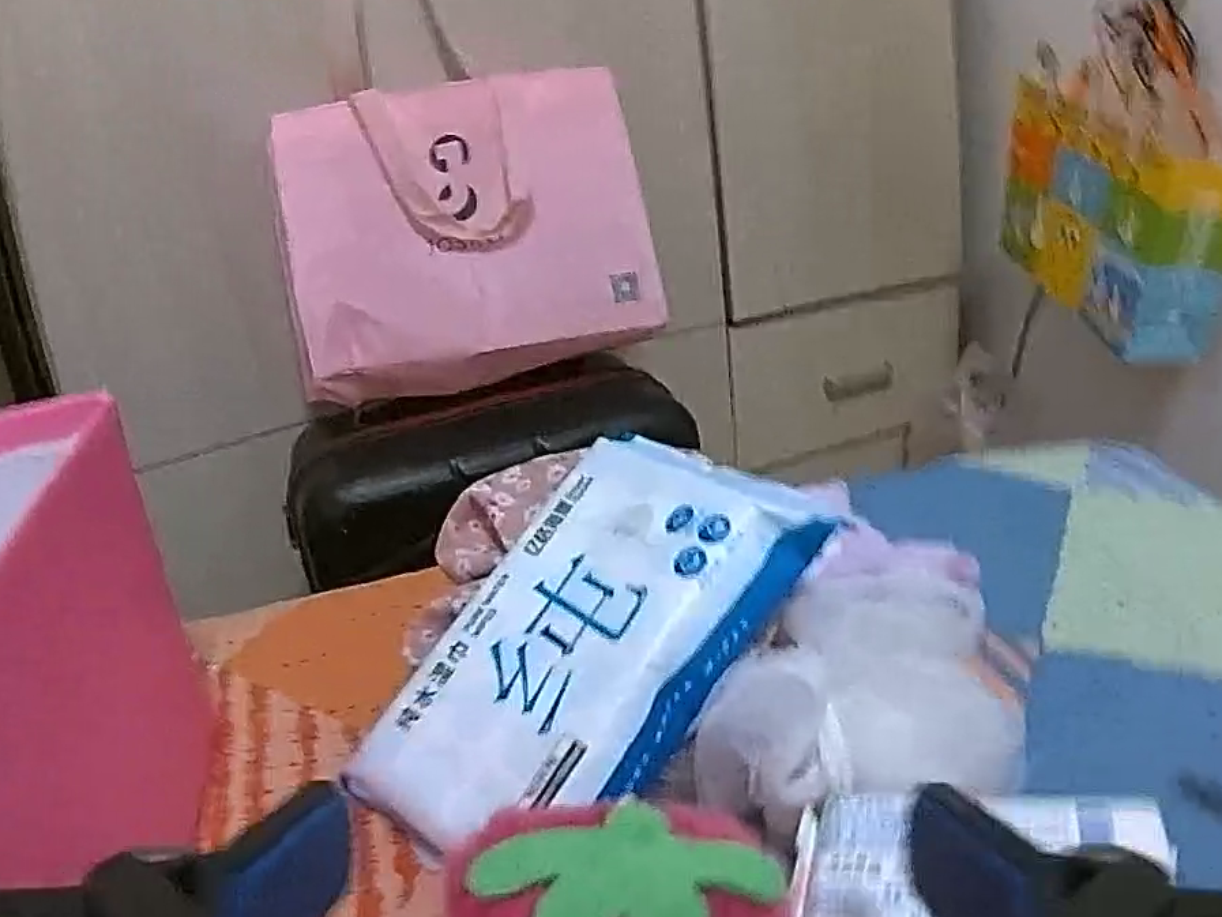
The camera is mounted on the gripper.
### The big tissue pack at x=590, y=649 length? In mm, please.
113 millimeters.

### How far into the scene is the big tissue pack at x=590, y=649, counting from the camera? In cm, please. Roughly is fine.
23 centimeters.

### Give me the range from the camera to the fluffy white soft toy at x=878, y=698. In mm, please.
221 millimeters.

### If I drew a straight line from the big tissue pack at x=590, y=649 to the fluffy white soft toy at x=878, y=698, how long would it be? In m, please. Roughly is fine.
0.07 meters.

